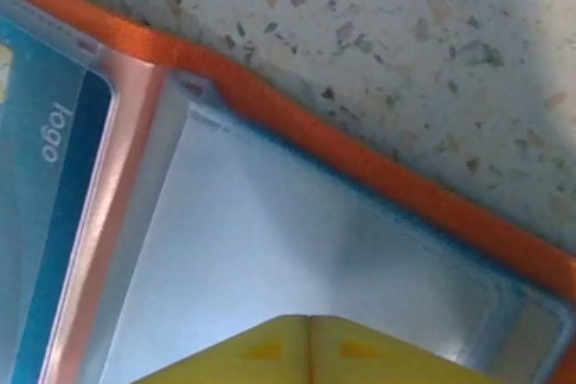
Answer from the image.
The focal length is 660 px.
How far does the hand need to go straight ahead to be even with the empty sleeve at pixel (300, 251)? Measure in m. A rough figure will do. 0.01 meters
